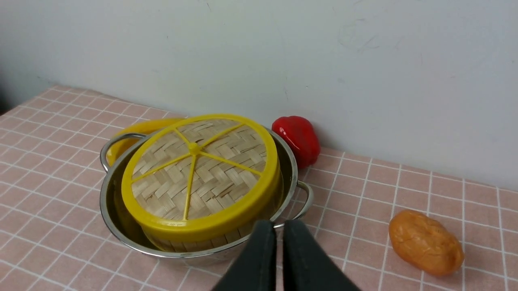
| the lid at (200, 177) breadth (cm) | 22 |
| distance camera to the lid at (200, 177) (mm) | 481 |
